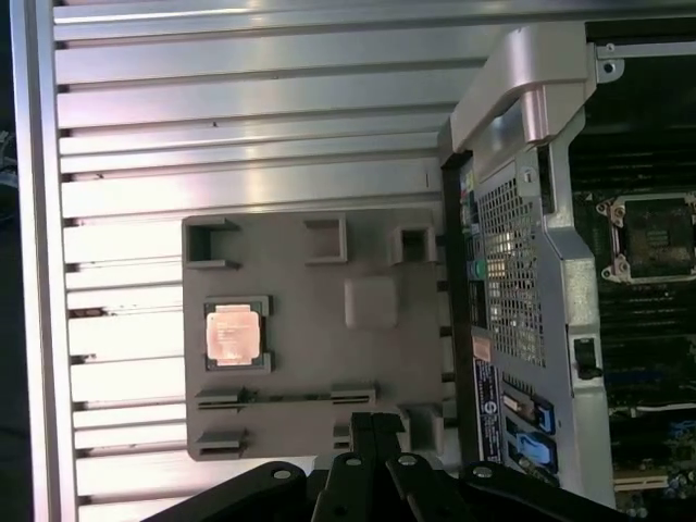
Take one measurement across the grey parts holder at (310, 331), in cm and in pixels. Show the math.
True span ~ 22.2 cm
Opposite edges: (185, 338), (445, 330)
Apparent span = sqrt((445 - 185)**2 + (338 - 330)**2) = 260 px
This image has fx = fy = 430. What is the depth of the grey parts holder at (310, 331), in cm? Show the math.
Distance = focal length * true span / apparent span = 430 * 22.2 / 260 = 36.7 cm
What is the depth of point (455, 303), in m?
0.362
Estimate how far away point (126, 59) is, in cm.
37.9
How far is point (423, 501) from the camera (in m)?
0.091
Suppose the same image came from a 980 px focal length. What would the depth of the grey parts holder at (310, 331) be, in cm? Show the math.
Distance = focal length * true span / apparent span = 980 * 22.2 / 260 = 83.7 cm
